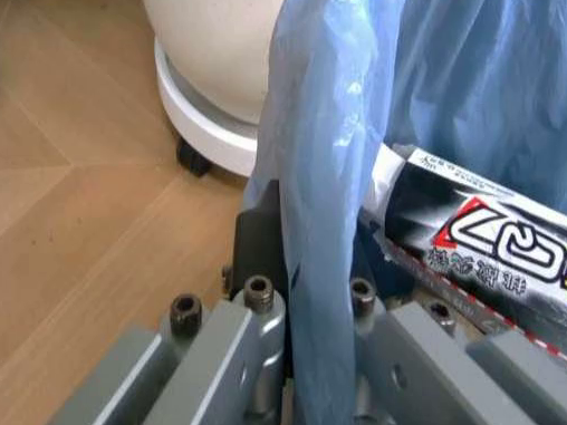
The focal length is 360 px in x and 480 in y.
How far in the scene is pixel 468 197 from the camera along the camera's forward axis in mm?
169

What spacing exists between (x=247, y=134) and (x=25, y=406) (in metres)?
0.382

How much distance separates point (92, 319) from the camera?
48.1 centimetres

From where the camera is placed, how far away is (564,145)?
18.3 centimetres

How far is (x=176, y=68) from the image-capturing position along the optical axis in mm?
477

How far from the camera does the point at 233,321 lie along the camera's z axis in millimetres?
82

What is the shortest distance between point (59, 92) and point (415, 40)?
0.685 meters

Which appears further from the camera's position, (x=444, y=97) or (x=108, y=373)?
(x=444, y=97)

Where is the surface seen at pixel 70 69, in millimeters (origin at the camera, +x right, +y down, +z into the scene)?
(-418, -211, 678)

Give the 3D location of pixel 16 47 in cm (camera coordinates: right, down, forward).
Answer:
(-54.4, -25.2, 69.2)

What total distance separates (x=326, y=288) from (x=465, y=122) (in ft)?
0.457

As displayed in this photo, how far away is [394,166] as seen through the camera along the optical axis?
0.182 metres

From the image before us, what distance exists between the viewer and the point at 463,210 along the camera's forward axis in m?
0.167

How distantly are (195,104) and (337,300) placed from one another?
1.518 feet

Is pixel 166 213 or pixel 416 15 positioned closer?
pixel 416 15

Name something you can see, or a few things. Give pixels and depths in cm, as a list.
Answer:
- crinkly light blue bag (462,55): 18.4 cm
- black-and-white tube (507,256): 15.8 cm

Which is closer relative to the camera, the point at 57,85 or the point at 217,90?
the point at 217,90

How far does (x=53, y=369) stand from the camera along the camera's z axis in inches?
17.71
